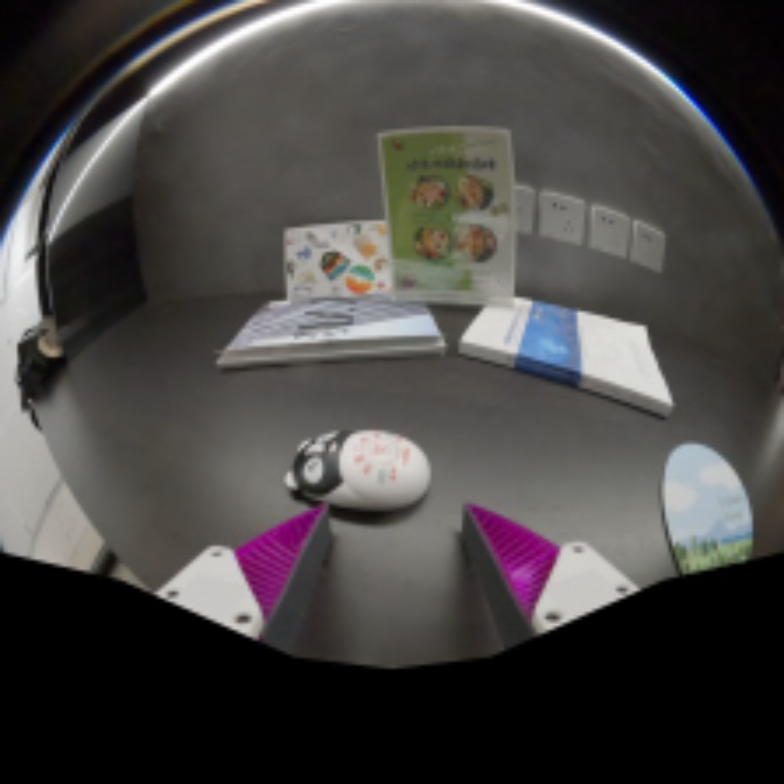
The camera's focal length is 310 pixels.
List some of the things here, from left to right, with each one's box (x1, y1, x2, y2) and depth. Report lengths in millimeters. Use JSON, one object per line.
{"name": "gray white book", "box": [217, 294, 444, 368], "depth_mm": 434}
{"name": "white computer mouse", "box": [284, 430, 430, 511], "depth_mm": 196}
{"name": "white patterned card", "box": [284, 220, 392, 301], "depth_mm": 542}
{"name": "green menu sign", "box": [378, 130, 514, 304], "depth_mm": 402}
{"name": "white box with blue band", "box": [458, 298, 672, 416], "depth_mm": 375}
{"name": "white wall socket", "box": [514, 186, 536, 234], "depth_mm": 425}
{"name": "white wall socket", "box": [539, 192, 584, 245], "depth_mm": 421}
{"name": "white wall socket", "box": [588, 206, 630, 259], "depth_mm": 398}

